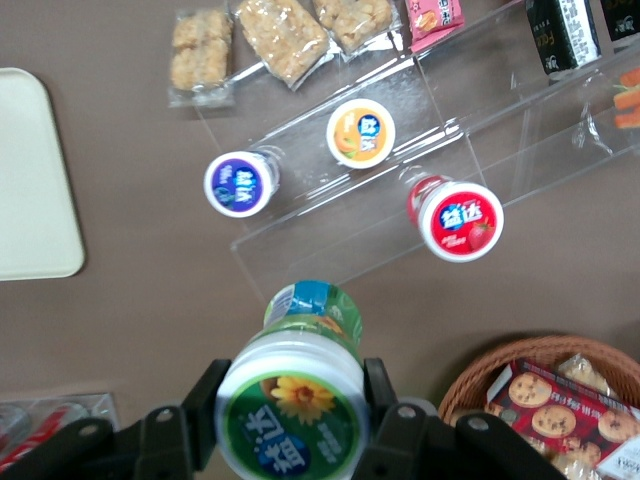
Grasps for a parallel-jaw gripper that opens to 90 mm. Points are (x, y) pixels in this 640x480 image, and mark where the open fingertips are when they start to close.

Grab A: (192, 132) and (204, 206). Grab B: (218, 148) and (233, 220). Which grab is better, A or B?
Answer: B

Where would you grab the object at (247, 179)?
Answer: [[228, 142], [262, 220]]

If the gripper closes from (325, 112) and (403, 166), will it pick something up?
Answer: No

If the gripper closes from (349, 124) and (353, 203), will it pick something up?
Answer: No

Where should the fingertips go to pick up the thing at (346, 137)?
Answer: [[353, 93], [360, 175]]

